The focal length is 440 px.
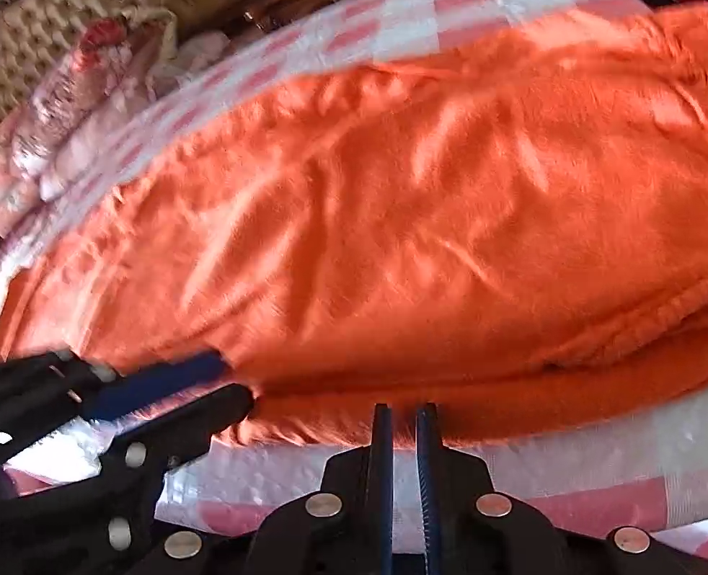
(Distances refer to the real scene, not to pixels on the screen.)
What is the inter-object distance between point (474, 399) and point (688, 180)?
0.325ft

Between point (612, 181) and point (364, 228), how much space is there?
98 millimetres

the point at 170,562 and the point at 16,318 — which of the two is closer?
the point at 170,562

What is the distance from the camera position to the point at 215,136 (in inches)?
12.01

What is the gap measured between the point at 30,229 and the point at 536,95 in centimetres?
177.5

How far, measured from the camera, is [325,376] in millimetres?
145

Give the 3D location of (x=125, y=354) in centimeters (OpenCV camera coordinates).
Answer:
(-13.4, 3.7, 23.4)

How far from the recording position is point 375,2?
0.443 metres

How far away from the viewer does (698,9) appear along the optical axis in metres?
0.131

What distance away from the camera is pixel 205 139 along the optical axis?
0.311 metres

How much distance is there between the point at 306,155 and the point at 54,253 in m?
0.392

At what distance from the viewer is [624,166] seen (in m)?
0.127

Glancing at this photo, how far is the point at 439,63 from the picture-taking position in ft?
0.721

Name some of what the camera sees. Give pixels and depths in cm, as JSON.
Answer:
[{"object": "bed", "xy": [645, 467], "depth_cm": 9.5}]

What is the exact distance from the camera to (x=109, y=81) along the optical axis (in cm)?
106.6

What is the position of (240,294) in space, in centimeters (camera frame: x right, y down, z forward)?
(-5.2, 0.3, 19.8)

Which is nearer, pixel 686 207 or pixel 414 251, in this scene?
pixel 686 207

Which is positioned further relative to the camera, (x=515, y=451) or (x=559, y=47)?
(x=559, y=47)
